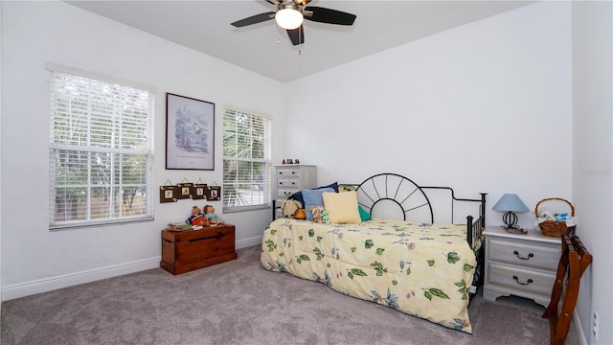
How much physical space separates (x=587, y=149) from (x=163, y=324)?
3153mm

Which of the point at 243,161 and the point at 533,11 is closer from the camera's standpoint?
the point at 533,11

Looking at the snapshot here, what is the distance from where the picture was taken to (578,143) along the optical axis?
2.16m

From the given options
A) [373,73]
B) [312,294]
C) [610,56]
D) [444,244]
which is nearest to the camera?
[610,56]

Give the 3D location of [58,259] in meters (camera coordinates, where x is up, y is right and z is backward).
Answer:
(-0.81, -2.32, -2.59)

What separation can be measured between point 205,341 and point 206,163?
235 cm

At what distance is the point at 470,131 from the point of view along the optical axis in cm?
293

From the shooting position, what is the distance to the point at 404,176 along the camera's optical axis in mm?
3400

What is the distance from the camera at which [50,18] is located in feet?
8.36

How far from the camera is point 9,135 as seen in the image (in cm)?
235

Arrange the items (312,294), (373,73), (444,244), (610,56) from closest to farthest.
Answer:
(610,56) → (444,244) → (312,294) → (373,73)

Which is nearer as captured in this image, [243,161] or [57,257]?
[57,257]

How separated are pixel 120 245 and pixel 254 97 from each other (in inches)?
105

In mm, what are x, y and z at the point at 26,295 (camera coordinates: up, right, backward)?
(-1066, -2426, -2396)

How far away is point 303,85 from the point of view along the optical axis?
4.54m

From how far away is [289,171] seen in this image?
4.17 m

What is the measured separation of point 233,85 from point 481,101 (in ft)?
10.4

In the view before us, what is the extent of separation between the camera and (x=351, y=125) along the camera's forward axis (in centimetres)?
393

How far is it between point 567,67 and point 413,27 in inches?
56.4

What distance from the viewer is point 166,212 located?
3.32m

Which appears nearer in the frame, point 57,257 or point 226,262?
point 57,257

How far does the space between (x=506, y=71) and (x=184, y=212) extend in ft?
12.8

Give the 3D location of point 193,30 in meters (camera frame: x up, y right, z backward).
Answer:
(1.59, -1.25, -3.08)
